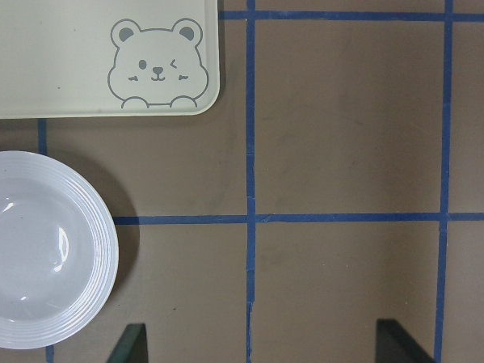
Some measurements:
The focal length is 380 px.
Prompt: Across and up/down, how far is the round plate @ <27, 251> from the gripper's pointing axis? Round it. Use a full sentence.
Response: In the gripper's frame, pointing the fingers straight at the round plate @ <27, 251> calls for a shift of 0.26 m to the left and 0.04 m down.

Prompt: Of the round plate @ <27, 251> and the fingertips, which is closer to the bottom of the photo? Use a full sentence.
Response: The fingertips are closer to the bottom edge than the round plate @ <27, 251>.

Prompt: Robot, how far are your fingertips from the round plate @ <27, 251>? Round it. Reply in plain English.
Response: Straight-line range from the fingertips to the round plate @ <27, 251>: 0.39 m.

